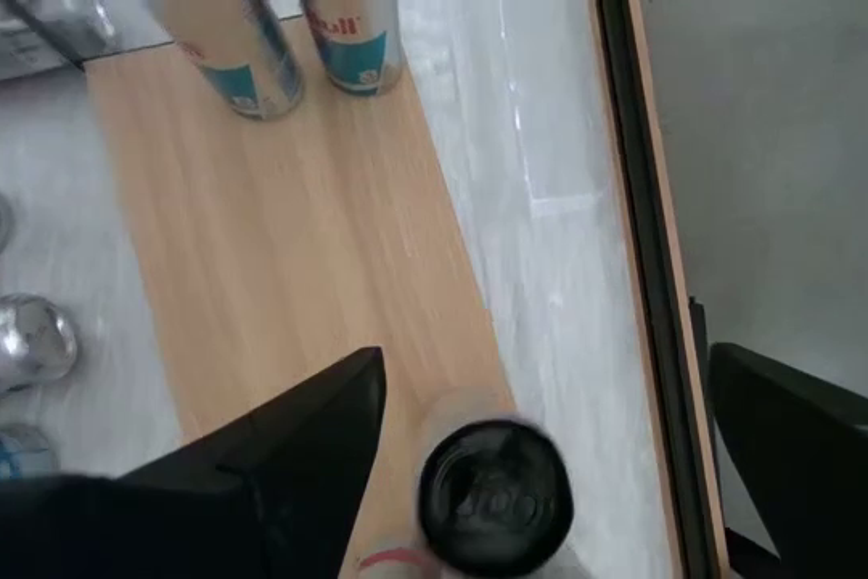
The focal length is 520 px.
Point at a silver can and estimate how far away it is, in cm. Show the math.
Position in the image: (28, 328)
Opposite edges: (30, 295), (30, 383)
Apparent size = 383 − 295 = 88 px
Actual size ≈ 5.4 cm
Distance = focal length × actual size ÷ apparent size = 520 × 5.4 ÷ 88 = 31.9 cm
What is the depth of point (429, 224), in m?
0.346
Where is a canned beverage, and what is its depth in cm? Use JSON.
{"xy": [18, 449], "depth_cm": 29.6}
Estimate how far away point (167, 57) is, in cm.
33.0
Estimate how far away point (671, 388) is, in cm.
38.2
